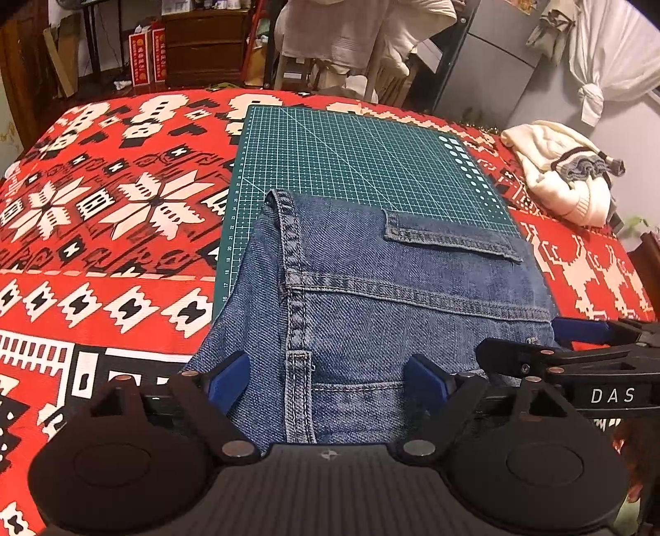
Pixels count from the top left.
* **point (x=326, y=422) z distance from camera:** 13.2 cm.
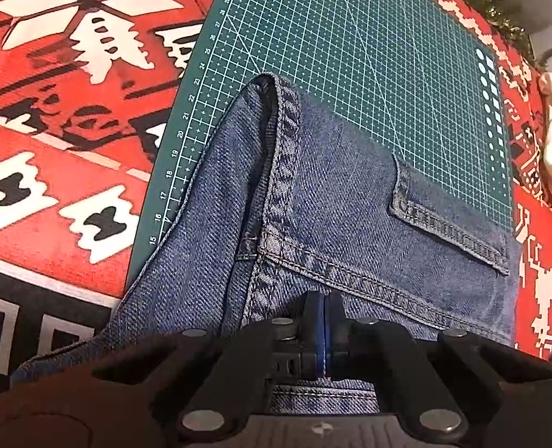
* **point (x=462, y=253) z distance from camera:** 21.0 cm.
